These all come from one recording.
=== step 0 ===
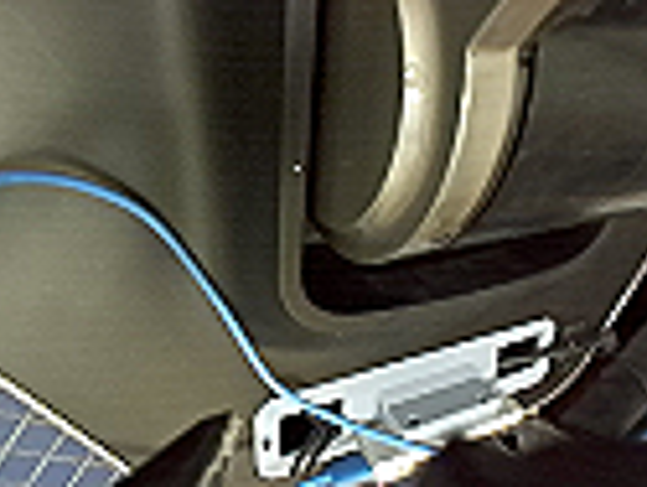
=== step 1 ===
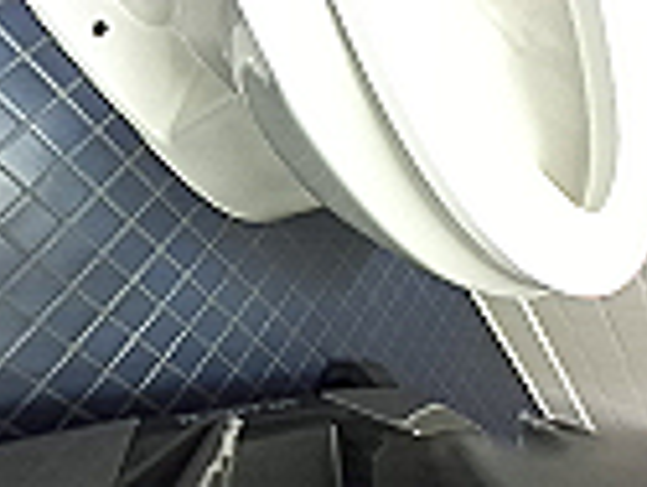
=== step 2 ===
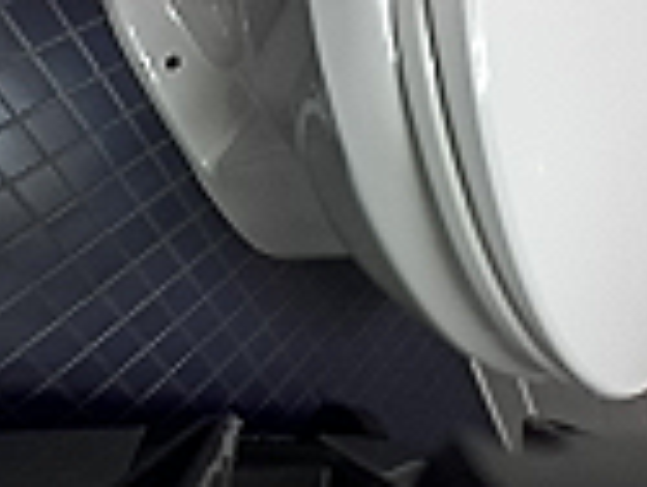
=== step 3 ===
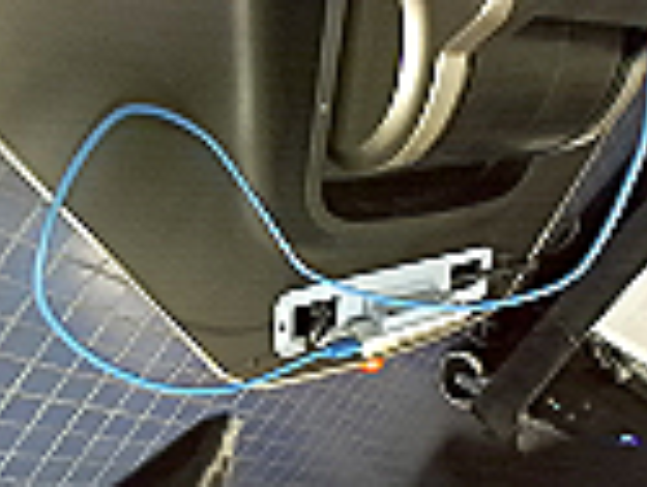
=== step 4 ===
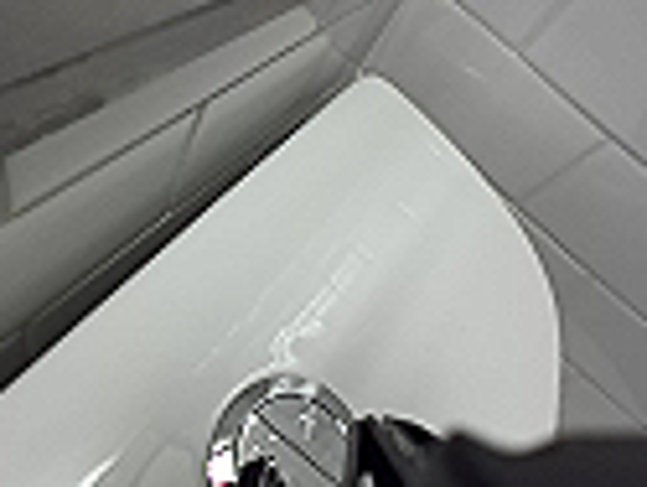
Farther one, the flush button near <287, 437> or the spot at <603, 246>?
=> It would be the spot at <603, 246>.
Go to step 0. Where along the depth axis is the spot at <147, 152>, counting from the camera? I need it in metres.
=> That's 0.175 m.
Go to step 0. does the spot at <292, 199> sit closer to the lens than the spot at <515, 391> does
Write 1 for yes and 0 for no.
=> 1
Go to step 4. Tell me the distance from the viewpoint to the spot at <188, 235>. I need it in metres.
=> About 0.194 m from the camera.
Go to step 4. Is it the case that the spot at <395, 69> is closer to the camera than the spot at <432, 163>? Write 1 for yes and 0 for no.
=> 0
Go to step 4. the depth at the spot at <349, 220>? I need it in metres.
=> Somewhere near 0.235 m.
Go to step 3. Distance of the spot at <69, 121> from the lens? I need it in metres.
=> 0.220 m from the camera.
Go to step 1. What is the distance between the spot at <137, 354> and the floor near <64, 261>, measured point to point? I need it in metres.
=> Approximately 0.144 m.
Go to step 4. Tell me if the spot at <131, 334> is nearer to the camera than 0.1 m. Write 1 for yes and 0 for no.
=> 0
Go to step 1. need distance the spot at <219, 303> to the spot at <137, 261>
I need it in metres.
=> Somewhere around 0.131 m.
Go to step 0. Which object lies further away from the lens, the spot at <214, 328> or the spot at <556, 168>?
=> The more distant is the spot at <214, 328>.
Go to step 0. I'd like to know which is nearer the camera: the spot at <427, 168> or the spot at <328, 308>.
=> The spot at <427, 168>.
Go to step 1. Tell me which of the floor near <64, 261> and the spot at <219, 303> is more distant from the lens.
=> The spot at <219, 303> is further.
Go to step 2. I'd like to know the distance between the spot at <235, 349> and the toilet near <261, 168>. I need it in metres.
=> I'd say 0.290 m.
